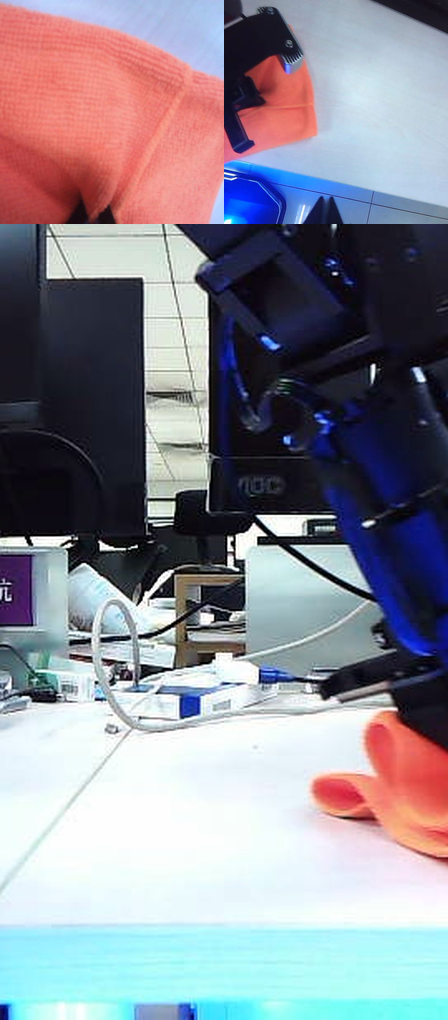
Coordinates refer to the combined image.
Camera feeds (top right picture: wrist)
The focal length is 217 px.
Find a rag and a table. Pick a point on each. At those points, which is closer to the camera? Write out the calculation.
Rag: pixel (286, 115), depth ≈ 32.7 cm
Table: pixel (392, 96), depth ≈ 38.2 cm
Compare the depths: 32.7 < 38.2
Answer: rag
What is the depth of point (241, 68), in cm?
20.2
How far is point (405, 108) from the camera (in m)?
0.386
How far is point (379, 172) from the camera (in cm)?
35.9
